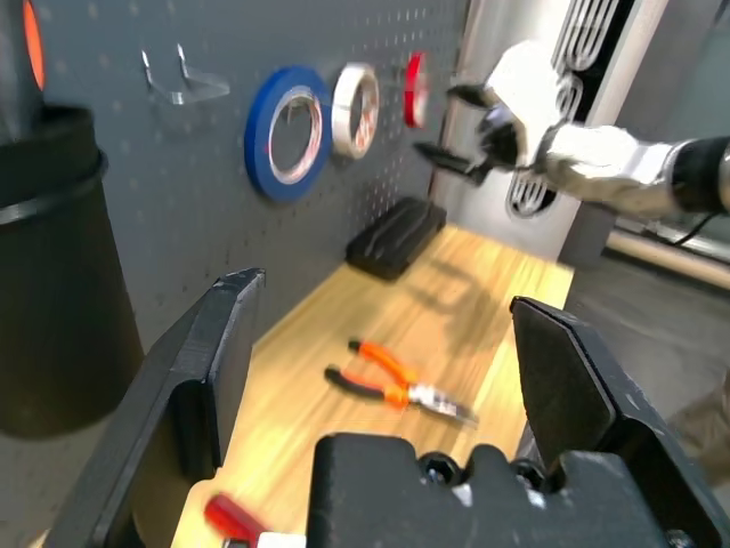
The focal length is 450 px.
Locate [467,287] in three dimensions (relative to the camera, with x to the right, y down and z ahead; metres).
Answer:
(0.138, 0.012, 0.594)

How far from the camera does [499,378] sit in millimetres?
471

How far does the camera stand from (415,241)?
0.623m

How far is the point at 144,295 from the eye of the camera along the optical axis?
1.072 feet

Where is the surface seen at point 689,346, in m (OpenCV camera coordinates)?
(0.974, 0.202, 1.322)

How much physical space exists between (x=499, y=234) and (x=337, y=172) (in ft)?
2.312

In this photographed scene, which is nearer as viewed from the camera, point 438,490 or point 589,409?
point 438,490

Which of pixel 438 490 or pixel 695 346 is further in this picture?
pixel 695 346

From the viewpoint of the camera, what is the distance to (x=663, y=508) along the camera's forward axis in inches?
2.78

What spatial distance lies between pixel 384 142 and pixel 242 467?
420mm

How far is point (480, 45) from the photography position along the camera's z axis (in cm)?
80.1

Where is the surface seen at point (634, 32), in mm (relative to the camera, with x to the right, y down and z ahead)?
(526, -475, 856)

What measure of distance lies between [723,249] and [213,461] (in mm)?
2113

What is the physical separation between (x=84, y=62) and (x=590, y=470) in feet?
0.981

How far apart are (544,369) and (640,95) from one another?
1636mm

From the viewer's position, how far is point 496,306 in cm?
56.2

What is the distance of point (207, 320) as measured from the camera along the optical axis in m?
0.095

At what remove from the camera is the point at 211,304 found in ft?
0.329

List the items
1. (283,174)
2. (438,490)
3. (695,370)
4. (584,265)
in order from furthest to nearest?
(584,265)
(695,370)
(283,174)
(438,490)

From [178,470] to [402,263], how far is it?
0.514 m

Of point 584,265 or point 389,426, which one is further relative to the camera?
point 584,265

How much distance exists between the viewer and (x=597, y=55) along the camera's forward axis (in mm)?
898

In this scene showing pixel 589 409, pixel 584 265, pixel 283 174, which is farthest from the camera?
pixel 584 265
